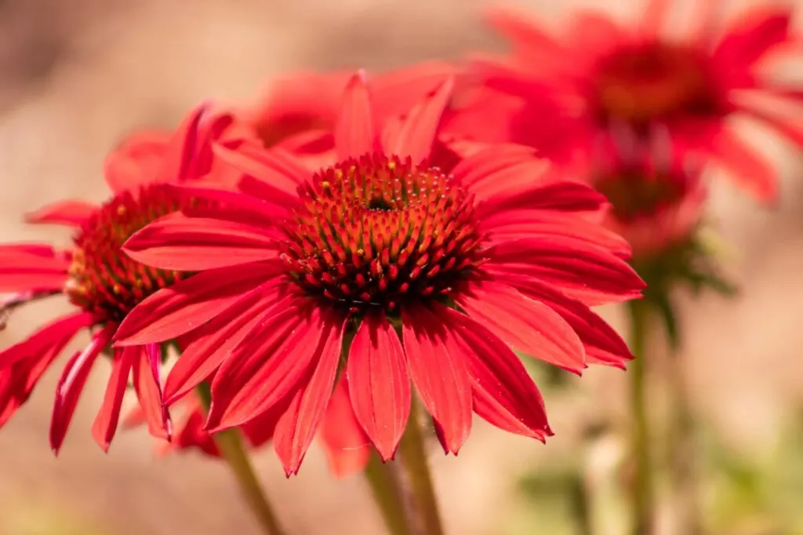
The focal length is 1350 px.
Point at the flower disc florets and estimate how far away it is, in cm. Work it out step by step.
Location: (382, 234)
Edge pixels: (289, 241), (477, 227)
Span in the image = sqrt((477 - 289)^2 + (241 - 227)^2) = 189 px
Actual span ≈ 3.2 cm
Distance = focal length * actual span / span in the image = 1350 * 3.2 / 189 = 22.9 cm
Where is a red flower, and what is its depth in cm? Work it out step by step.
Location: (381, 285)
Edge pixels: (128, 316), (630, 268)
Span in the image = sqrt((630 - 128)^2 + (316 - 268)^2) = 504 px
Actual span ≈ 8.2 cm
Distance = focal length * actual span / span in the image = 1350 * 8.2 / 504 = 22.0 cm
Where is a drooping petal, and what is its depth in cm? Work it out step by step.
Location: (190, 302)
Edge pixels: (114, 339), (278, 263)
Span in the image = sqrt((278 - 114)^2 + (339 - 263)^2) = 181 px
Actual span ≈ 2.8 cm
Distance = focal length * actual span / span in the image = 1350 * 2.8 / 181 = 20.9 cm
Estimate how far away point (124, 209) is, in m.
0.238
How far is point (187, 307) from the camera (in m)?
0.212
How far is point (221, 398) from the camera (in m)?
0.205
